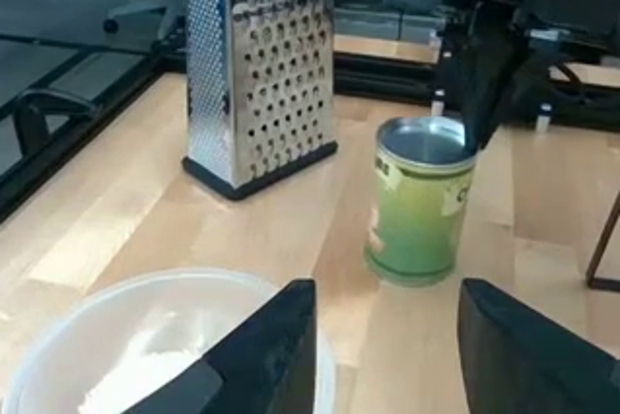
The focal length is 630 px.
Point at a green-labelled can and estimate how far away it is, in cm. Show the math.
Pixel: (418, 201)
Edges: (414, 276), (428, 115)
Apparent size = √((428 − 414)² + (276 − 115)²) = 162 px
Real size ≈ 11.0 cm
Distance from the camera = focal length × real size / apparent size = 630 × 11.0 / 162 = 42.8 cm
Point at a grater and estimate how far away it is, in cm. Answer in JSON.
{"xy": [259, 35], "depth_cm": 46.7}
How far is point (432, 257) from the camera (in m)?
0.42
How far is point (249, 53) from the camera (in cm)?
46.6
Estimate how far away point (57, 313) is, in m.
0.40
